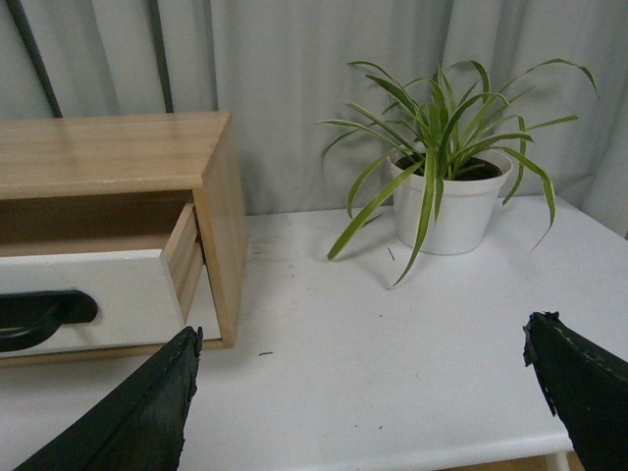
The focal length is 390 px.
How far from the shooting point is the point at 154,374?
0.261 ft

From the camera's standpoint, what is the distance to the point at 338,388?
0.41 meters

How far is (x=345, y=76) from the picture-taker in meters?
0.62

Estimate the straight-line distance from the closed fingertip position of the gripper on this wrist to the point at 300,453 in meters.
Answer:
0.30

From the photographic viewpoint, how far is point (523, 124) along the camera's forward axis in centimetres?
64.9

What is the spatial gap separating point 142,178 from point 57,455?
0.31 meters

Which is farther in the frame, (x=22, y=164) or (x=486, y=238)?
(x=486, y=238)

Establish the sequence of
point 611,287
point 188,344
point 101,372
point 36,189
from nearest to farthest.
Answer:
1. point 188,344
2. point 36,189
3. point 101,372
4. point 611,287

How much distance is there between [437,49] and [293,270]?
41.8 cm

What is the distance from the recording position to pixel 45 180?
1.121ft

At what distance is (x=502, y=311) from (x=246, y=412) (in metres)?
0.34

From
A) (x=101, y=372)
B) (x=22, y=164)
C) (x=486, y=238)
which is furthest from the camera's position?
(x=486, y=238)

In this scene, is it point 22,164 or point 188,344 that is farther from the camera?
point 22,164

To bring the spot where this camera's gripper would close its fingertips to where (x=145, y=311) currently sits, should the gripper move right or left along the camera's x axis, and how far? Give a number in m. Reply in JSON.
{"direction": "left", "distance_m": 0.131}

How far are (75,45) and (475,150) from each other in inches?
24.18

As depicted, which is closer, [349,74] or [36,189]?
[36,189]

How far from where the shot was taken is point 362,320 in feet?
1.62

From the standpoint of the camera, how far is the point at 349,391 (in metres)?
0.40

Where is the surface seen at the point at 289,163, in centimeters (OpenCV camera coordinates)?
(-4.4, -13.7, 69.8)

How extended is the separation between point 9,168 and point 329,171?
1.545 feet

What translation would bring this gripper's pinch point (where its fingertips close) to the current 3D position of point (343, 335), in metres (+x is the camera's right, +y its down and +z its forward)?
(0.028, 0.092, 0.372)

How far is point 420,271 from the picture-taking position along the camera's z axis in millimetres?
582

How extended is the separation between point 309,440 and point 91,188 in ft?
0.97

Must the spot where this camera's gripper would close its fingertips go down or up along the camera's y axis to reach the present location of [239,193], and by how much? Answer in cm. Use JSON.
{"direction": "up", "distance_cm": 9.3}

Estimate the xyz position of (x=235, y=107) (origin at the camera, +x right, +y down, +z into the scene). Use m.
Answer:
(-0.127, -0.215, 0.630)

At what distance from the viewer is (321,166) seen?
0.70 meters

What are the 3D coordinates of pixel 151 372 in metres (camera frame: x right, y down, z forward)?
(-0.034, 0.027, 0.080)
